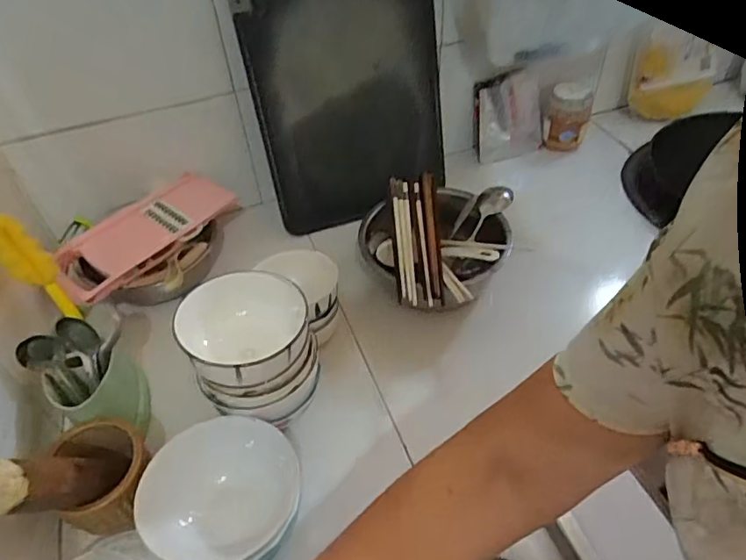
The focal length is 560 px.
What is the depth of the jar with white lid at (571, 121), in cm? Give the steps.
Edges: (577, 83), (557, 151)
Real size ~ 12.3 cm
Size in the image = sqrt((577 - 557)**2 + (151 - 83)**2) = 71 px
Distance = focal length * real size / size in the image = 560 * 12.3 / 71 = 97.0 cm
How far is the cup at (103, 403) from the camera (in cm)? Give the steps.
Edges: (42, 390), (150, 391)
Real size ~ 11.9 cm
Size in the image = sqrt((150 - 42)**2 + (391 - 390)**2) = 108 px
Distance = focal length * real size / size in the image = 560 * 11.9 / 108 = 61.7 cm
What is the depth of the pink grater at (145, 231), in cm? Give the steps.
Edges: (62, 287), (222, 186)
Real size ~ 27.0 cm
Size in the image = sqrt((222 - 62)**2 + (287 - 186)**2) = 189 px
Distance = focal length * real size / size in the image = 560 * 27.0 / 189 = 80.0 cm
